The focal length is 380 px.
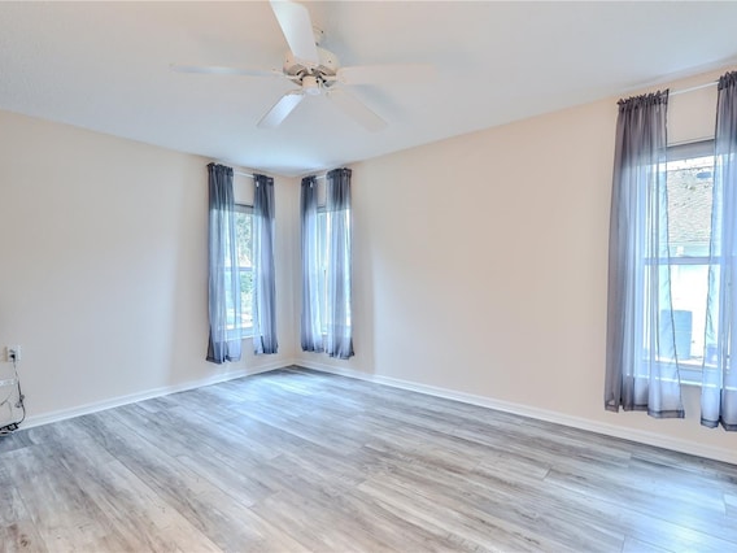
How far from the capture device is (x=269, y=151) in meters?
4.16

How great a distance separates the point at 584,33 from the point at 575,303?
192cm

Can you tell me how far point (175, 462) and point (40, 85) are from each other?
276cm

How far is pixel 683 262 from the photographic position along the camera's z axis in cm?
255

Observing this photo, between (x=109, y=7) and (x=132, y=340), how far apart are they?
2980 mm

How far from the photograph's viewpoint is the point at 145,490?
2.33m

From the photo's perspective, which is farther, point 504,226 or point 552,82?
point 504,226

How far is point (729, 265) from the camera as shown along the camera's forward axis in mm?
2312

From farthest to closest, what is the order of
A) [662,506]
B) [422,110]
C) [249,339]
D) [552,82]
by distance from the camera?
[249,339] > [422,110] > [552,82] > [662,506]

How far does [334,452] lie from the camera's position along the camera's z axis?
275 centimetres

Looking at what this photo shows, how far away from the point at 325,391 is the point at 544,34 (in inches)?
143

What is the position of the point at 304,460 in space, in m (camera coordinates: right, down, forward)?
(-0.44, 1.27, 2.65)

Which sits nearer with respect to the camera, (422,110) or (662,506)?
(662,506)

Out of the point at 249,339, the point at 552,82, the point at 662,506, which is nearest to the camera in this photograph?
the point at 662,506

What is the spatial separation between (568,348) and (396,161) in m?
2.58

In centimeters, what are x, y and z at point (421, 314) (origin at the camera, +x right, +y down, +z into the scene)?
(57, 41, 406)

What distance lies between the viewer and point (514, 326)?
3383 millimetres

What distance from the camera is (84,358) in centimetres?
361

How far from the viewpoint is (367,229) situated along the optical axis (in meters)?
4.52

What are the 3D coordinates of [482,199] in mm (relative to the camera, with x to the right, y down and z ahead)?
(1088, -735, 3578)

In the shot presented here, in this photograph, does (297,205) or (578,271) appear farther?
(297,205)

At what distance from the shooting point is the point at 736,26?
2.01 metres

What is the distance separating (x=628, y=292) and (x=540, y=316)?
0.72 meters
